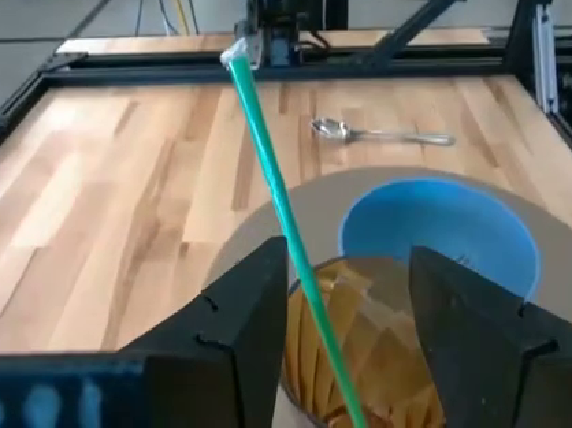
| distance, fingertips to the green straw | 3.7 inches |
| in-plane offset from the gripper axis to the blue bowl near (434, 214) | 4.0 inches to the right, then 4.2 inches down |
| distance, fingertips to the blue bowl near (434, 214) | 12.2 inches |
